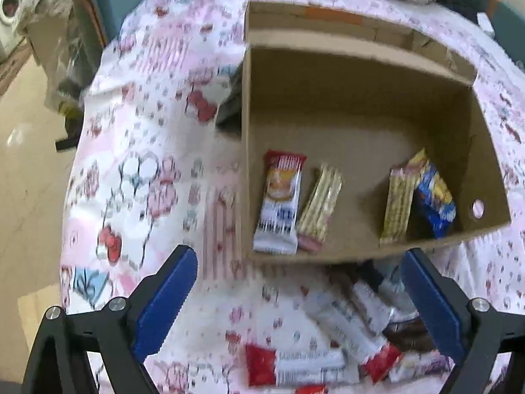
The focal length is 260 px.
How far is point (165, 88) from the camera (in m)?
0.333
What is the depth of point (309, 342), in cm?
21.5
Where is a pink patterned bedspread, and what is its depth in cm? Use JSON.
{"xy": [147, 168], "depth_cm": 27.4}
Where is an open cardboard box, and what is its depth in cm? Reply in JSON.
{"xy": [360, 95], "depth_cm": 29.5}
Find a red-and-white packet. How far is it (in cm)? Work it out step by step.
Pixel: (279, 201)
Endpoints: (262, 201), (298, 205)
Size in pixels = √((298 - 262)² + (205 - 201)²) = 36 px
True size ≈ 3.6 cm
Distance from the camera = focal length · true size / size in pixels = 260 · 3.6 / 36 = 26.0 cm
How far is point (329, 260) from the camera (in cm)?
17.7
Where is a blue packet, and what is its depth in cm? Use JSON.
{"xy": [434, 197], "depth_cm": 27.8}
